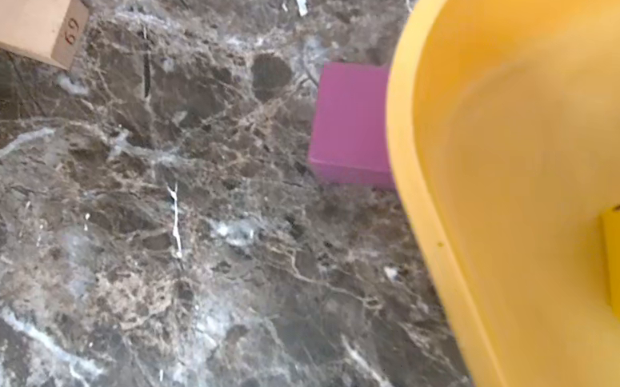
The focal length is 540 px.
The orange tub seen at (403,149) has a depth from the camera of 124 millimetres.
The distance from the camera to the point at (382,116) is 163 millimetres.
The z-distance from the camera to the point at (138,301) is 194 millimetres.
The point at (196,53) lies at roughly 205 millimetres from the camera.
Comparing the point at (302,21) and the point at (482,43), the smaller distance from the camera belongs to the point at (482,43).
Relative to the camera, the point at (462,128) sits at a depth of 185 millimetres.
The point at (263,42) appears at a camera distance of 202 millimetres.
